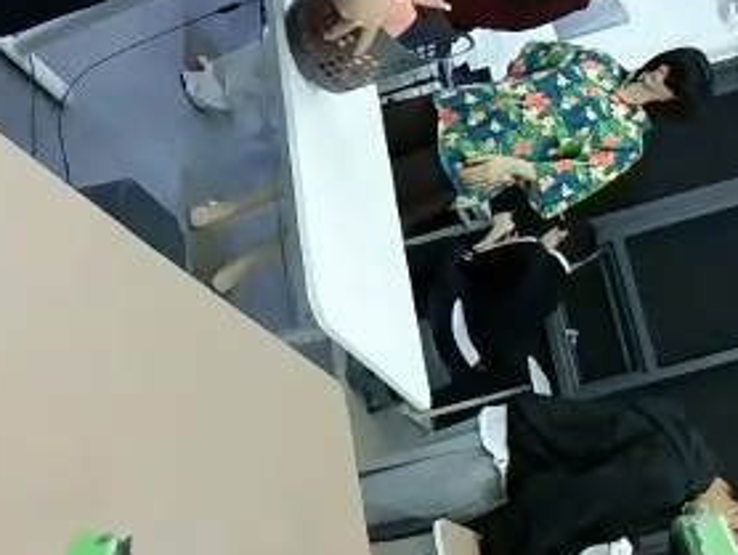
which is deeper the point at x=675, y=288 or the point at x=189, y=155
Return JSON.
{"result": "point at x=675, y=288"}

Can you tell me which is farther away, the point at x=94, y=346 or the point at x=155, y=88? Return JSON.
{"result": "point at x=155, y=88"}

Please give distance of the point at x=168, y=94 from the point at x=341, y=519. Use metres. Return JSON.
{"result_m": 2.31}

Which lies at a shorter distance from the camera: the point at x=168, y=94 or the point at x=277, y=460? Return JSON.
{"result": "point at x=277, y=460"}

What's the camera's distance to the point at x=341, y=519 (metres)? Return JSON.
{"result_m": 1.21}

How long would a straight line from the point at x=675, y=288 to the point at x=189, y=155 be (metres)? Return JSON.
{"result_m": 2.78}

